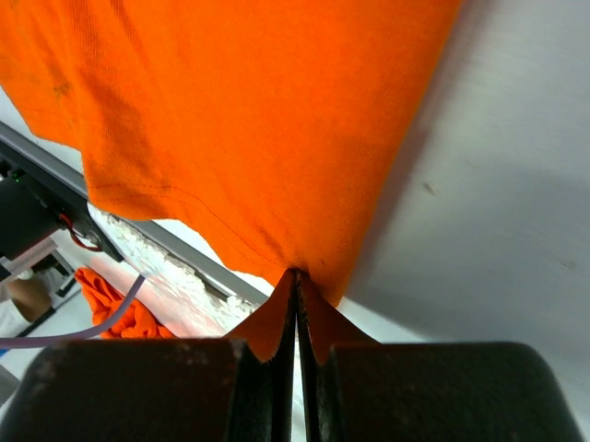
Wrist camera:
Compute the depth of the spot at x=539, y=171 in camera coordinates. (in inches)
2.6 in
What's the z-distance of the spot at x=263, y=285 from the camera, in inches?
7.4 in
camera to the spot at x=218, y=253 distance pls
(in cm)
17.9 cm
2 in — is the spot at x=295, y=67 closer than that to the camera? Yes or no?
no
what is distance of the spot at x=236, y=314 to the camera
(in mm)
217 mm
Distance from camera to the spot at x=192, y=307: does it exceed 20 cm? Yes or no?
yes
